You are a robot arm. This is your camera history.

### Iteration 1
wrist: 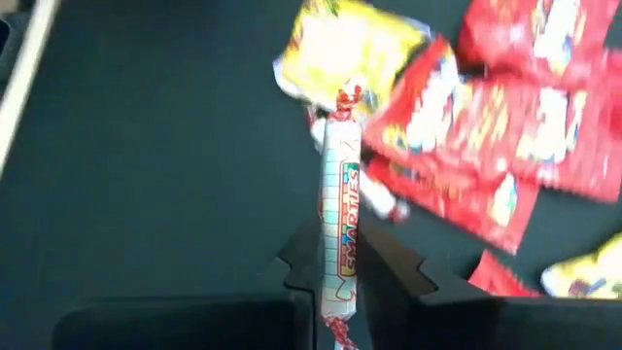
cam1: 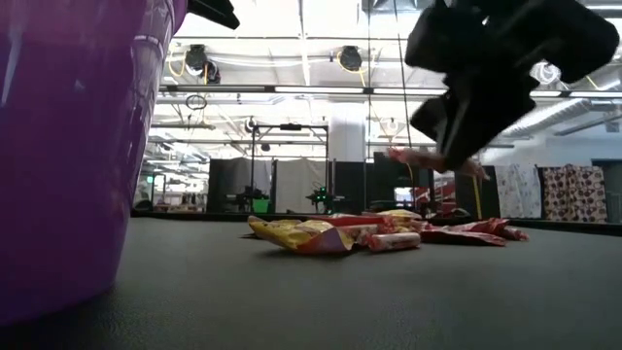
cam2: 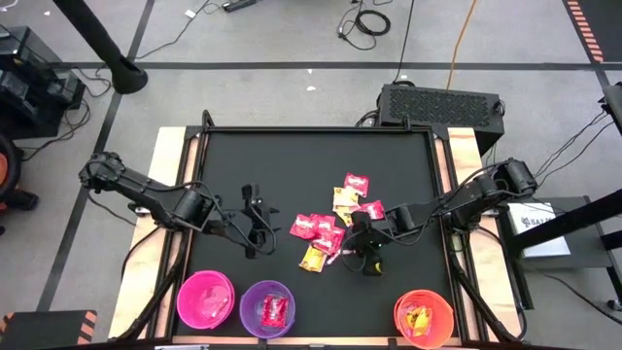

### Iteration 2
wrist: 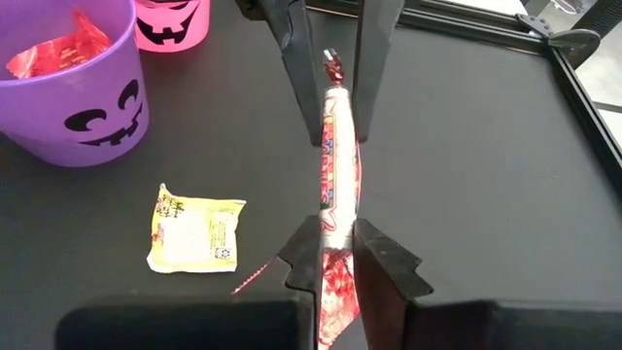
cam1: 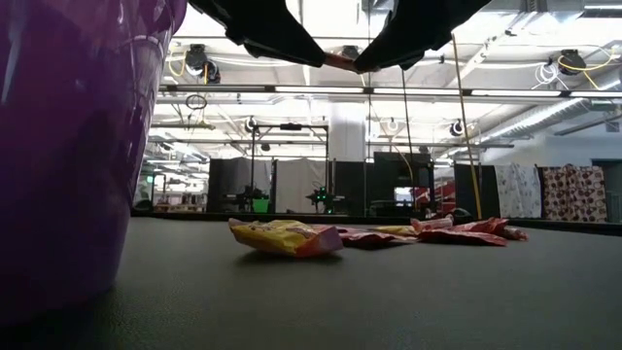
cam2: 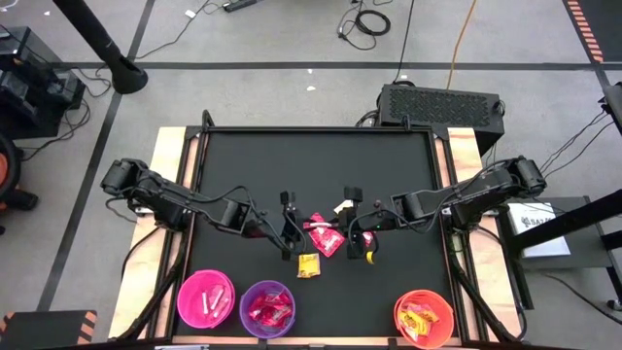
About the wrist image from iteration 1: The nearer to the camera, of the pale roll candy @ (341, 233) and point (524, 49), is the pale roll candy @ (341, 233).
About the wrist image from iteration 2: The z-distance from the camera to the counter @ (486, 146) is 0.397 meters.
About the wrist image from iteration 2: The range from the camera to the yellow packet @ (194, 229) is 0.261 meters.
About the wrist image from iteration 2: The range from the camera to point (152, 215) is 0.274 meters.
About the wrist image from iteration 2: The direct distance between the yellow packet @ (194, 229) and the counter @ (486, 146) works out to 0.353 meters.
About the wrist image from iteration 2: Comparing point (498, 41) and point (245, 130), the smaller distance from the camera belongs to point (245, 130).
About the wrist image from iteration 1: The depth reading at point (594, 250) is 0.155 meters.
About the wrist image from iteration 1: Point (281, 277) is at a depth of 0.066 meters.
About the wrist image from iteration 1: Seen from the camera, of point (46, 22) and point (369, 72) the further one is point (46, 22).
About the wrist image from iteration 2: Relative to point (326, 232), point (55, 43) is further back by 0.149 meters.
